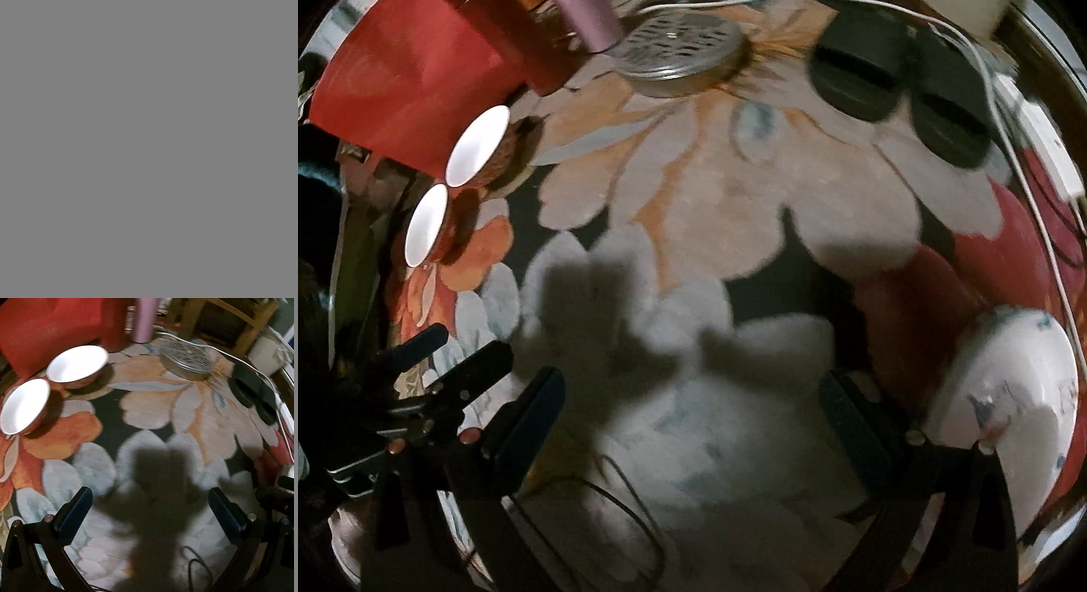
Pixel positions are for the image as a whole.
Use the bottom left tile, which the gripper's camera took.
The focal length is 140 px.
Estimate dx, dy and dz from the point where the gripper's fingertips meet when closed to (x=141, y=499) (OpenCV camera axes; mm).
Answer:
(-11, 37, 52)

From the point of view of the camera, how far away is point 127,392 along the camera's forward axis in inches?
9.53

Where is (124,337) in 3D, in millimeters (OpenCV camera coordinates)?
(-58, -265, 265)

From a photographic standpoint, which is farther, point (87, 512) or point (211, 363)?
point (211, 363)

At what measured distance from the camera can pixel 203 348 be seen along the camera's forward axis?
0.374m

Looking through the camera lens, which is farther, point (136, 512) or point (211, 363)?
point (211, 363)

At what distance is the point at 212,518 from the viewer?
184 mm

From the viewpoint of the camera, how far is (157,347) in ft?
1.049

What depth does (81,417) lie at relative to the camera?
0.210 meters

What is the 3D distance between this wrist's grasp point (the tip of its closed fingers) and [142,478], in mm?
65

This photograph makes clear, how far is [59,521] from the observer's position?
0.062 meters

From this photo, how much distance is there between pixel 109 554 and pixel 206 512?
0.160 meters

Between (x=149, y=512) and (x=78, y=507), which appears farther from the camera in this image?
(x=149, y=512)

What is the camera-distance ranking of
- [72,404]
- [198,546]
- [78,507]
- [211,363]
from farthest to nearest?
[211,363]
[72,404]
[198,546]
[78,507]

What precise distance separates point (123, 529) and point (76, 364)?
0.306m

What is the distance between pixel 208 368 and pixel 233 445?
0.183 metres

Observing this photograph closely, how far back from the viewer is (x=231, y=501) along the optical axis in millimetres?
199

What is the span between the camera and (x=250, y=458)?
0.784 ft

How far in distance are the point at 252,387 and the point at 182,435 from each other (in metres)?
0.274

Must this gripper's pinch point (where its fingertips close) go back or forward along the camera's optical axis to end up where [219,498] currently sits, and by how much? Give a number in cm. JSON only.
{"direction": "back", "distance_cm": 4.3}

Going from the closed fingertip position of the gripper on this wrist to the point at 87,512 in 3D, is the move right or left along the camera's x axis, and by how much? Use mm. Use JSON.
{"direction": "left", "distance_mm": 52}

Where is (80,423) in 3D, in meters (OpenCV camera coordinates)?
(-0.109, -0.035, 0.206)

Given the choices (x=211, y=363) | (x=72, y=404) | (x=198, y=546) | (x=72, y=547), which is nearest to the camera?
(x=72, y=547)

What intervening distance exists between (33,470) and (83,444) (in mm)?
101

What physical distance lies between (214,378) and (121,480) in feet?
1.109

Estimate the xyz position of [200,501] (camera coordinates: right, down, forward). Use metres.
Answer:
(0.083, 0.088, 0.192)

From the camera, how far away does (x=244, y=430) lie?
0.263 metres
